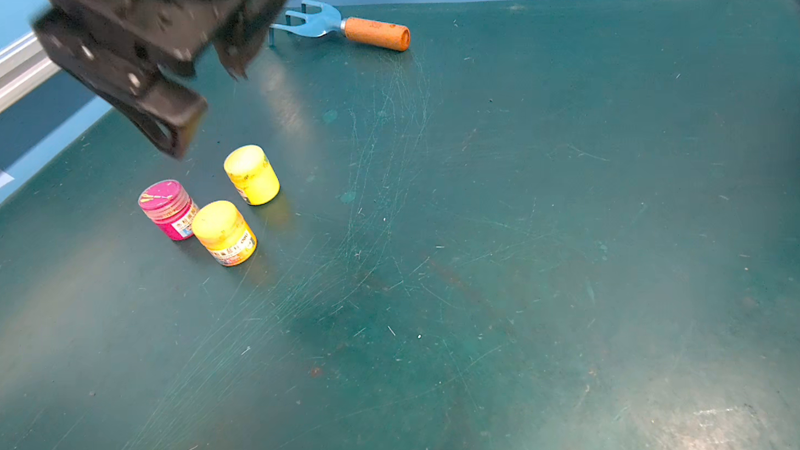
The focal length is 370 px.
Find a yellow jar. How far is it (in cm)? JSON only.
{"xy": [224, 233], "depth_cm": 25.4}
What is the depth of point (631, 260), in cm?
22.7
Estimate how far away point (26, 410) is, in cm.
23.4
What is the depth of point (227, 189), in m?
0.32
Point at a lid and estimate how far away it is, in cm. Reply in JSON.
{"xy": [246, 157], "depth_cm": 28.7}
